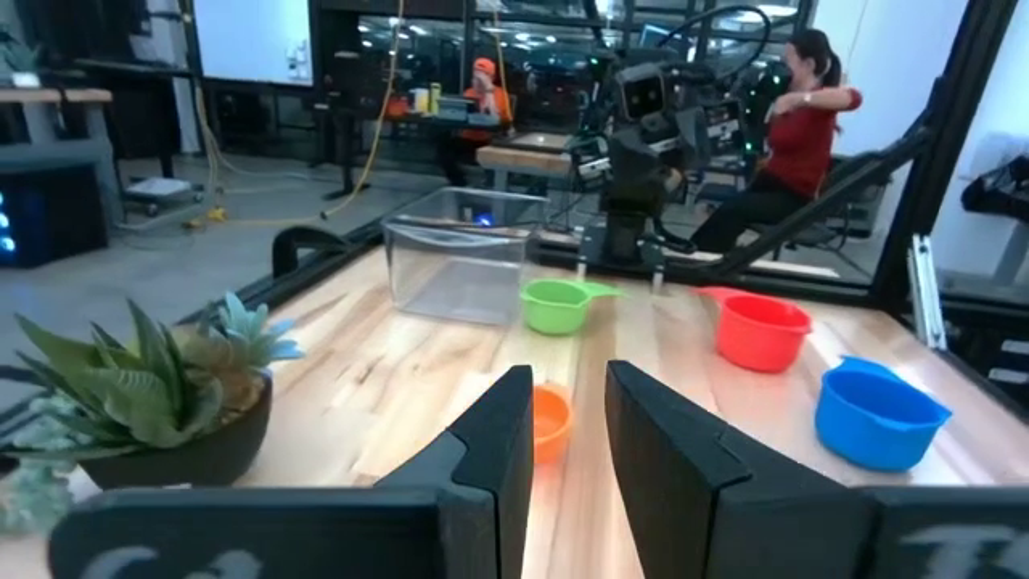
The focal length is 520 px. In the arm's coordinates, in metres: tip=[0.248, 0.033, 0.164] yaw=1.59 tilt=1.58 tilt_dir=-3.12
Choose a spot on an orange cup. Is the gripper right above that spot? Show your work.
Orange cup: at (549, 422)
Going straight down, the gripper lands: below the picture
Offset right in the picture: about 0.026 m
Offset up in the picture: about 0.236 m
Picture right, in the arm's axes = (cos(yaw), sin(yaw)) = (cos(1.59), sin(1.59)) = (-0.019, 1.000)
Picture up, in the arm's axes = (-sin(yaw), cos(yaw)) = (-1.000, -0.019)
Move = offset right * picture right + offset up * picture up = 0.026 * (-0.019, 1.000) + 0.236 * (-1.000, -0.019) = (-0.236, 0.022) m
Goal = tip + move = (0.248, 0.033) + (-0.236, 0.022) = (0.012, 0.055) m
Length of the move = sqrt((-0.236)^2 + 0.022^2) = 0.237 m
Lined up (within 0.02 m)? 0.237 >= 0.02, so no
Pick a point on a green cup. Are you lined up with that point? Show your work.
Green cup: at (557, 306)
Going straight down, the gripper lands: below the picture
Offset right in the picture: about 0.039 m
Offset up in the picture: about 0.403 m
Picture right, in the arm's axes = (cos(yaw), sin(yaw)) = (cos(1.59), sin(1.59)) = (-0.019, 1.000)
Picture up, in the arm's axes = (-sin(yaw), cos(yaw)) = (-1.000, -0.019)
Move = offset right * picture right + offset up * picture up = 0.039 * (-0.019, 1.000) + 0.403 * (-1.000, -0.019) = (-0.404, 0.031) m
Goal = tip + move = (0.248, 0.033) + (-0.404, 0.031) = (-0.156, 0.064) m
Length of the move = sqrt((-0.404)^2 + 0.031^2) = 0.405 m
Lined up (within 0.02 m)? 0.405 >= 0.02, so no
